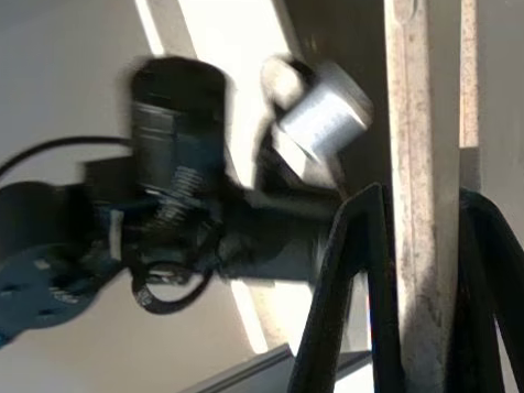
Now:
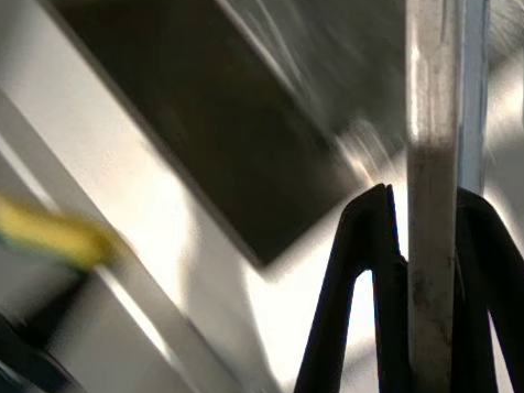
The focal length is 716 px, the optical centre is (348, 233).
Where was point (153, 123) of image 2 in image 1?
[306, 55]
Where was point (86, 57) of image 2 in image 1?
out of view
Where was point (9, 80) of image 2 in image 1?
out of view
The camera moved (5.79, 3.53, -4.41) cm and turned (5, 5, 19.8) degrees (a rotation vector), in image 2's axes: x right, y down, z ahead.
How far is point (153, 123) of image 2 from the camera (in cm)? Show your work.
Match in image 1: (306, 55)
Lens distortion: small
Corrected for the turn = (306, 55) rotated by (-5, -5, -19.8) degrees = (198, 152)
Parallax in x = 198 − 153 = 45 px
Pixels from centre = 198 − 348 = -150 px
Depth = (focal length × move right − pixels from centre × move ahead) ÷ parallax = (716 × 5.79 − (-150) × (-4.41)) ÷ 45 = (4145.64 − 661.5) ÷ 45 = 3484.14 ÷ 45 = 77.4 cm
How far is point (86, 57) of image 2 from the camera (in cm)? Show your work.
Match in image 1: out of view, so can't triangulate
Estimated depth ≈ 76.1 cm
